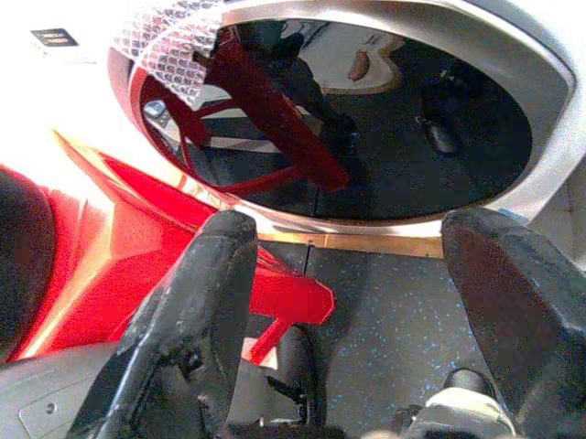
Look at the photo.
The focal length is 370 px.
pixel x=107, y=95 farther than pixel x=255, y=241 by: 13 inches
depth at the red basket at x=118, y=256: 13 inches
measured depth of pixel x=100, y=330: 13 inches
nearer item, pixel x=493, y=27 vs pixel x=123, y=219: Pixel x=493, y=27
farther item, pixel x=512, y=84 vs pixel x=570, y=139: Pixel x=570, y=139
